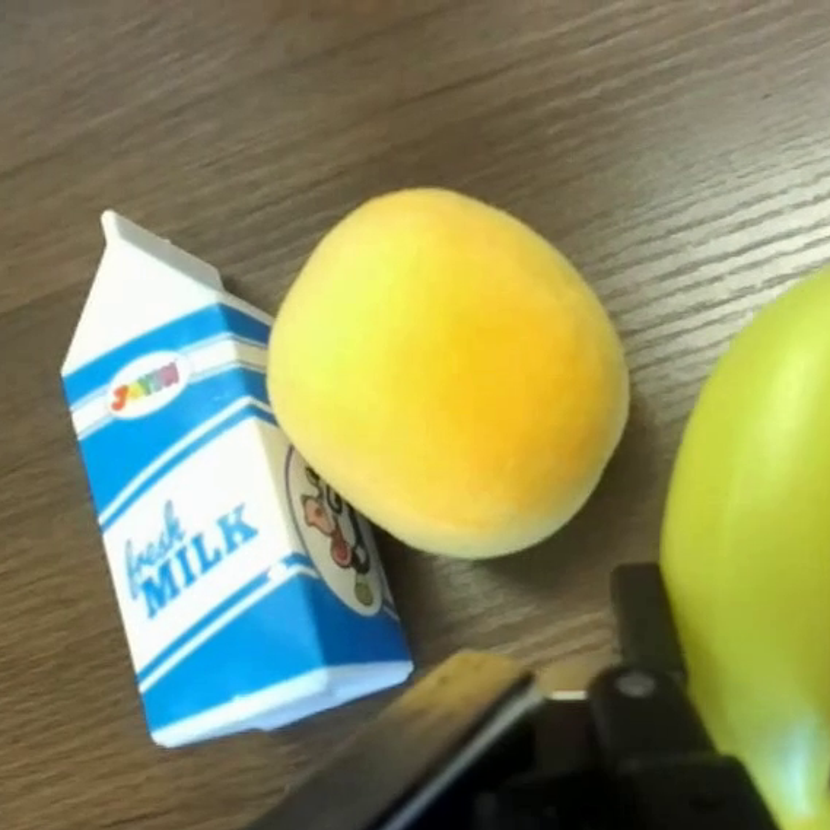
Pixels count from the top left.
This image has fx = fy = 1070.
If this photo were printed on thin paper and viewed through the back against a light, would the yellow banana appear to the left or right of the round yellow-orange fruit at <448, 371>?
left
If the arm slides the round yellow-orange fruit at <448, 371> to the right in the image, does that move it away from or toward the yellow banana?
toward
